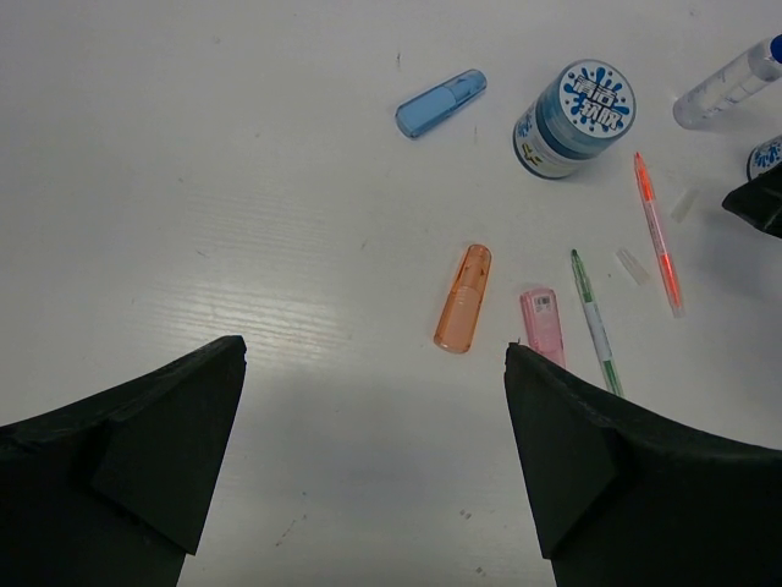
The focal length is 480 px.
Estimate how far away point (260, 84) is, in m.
0.366
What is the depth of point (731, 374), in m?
0.404
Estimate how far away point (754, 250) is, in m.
0.427
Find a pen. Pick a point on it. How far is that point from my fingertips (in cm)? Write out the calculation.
Where the fingertips would meet: pixel (371, 351), depth ≈ 14.9 cm
Pen: pixel (644, 184), depth ≈ 41.2 cm
Forward = object depth - fingertip depth = 41.2 - 14.9 = 26.3 cm
Right of the fingertips ≈ 22.6 cm
Down from the fingertips ≈ -11.5 cm
Distance = √(forward² + right² + down²) = √(26.3² + 22.6² + (-11.5)²) = 36.5 cm
